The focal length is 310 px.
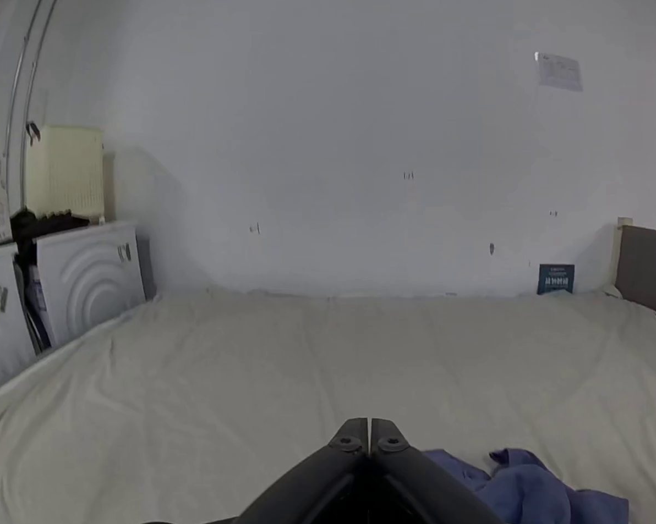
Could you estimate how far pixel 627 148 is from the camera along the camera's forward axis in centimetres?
88.0

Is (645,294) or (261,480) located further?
(645,294)

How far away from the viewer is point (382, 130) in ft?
3.709

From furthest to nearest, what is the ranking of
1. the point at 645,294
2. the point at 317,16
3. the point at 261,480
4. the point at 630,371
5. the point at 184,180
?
the point at 184,180 > the point at 317,16 > the point at 645,294 > the point at 630,371 > the point at 261,480

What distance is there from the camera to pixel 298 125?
119.8 centimetres

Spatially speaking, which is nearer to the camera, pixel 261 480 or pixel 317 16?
pixel 261 480

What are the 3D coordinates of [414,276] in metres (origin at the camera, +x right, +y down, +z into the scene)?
(0.337, 0.055, 1.198)

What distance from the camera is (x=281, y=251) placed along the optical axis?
51.16 inches

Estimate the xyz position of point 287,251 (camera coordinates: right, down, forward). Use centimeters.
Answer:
(-16.8, -4.4, 129.3)

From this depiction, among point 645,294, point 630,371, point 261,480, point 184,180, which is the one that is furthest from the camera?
point 184,180

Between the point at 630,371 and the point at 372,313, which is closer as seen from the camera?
the point at 630,371

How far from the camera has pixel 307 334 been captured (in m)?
0.804

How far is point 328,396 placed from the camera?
1.729ft

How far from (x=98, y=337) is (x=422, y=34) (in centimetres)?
157.3

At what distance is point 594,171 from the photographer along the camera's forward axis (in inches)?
37.33

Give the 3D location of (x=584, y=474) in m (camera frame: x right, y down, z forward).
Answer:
(0.338, 0.288, 0.257)

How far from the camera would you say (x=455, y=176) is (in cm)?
109.9

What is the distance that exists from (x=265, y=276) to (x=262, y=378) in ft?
2.528

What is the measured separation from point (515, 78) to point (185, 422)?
1498 millimetres

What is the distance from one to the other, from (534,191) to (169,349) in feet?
4.427

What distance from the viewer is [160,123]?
4.374 ft

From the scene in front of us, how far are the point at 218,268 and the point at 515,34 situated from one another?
1646 millimetres

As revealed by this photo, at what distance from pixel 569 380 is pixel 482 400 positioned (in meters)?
0.205
